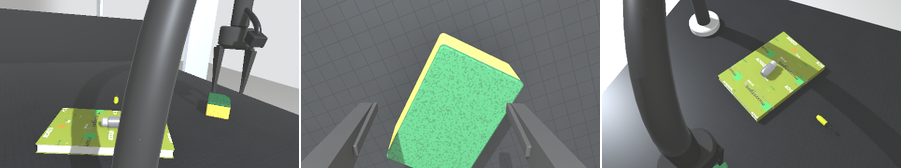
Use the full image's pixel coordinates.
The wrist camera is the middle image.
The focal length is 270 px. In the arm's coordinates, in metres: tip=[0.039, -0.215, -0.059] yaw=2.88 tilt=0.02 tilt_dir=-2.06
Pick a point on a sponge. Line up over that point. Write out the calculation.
Sponge: at (453, 110)
Where the gripper would land: (441, 88)
Offset right in the image ≈ 0.007 m
Offset up in the image ≈ -0.016 m
Image right, in the arm's axes = (cos(yaw), sin(yaw)) = (cos(2.88), sin(2.88)) = (-0.966, 0.259)
Image up, in the arm's axes = (-sin(yaw), cos(yaw)) = (-0.259, -0.966)
Move = offset right · image right + offset up · image up = 0.007 · (-0.966, 0.259) + (-0.016) · (-0.259, -0.966) = (-0.003, 0.017) m
New position = tip + move = (0.039, -0.215) + (-0.003, 0.017) = (0.036, -0.198) m
Distance to move = √((-0.003)² + 0.017²) = 0.017 m
Already lined up (within 0.02 m)? 0.017 < 0.02, so yes
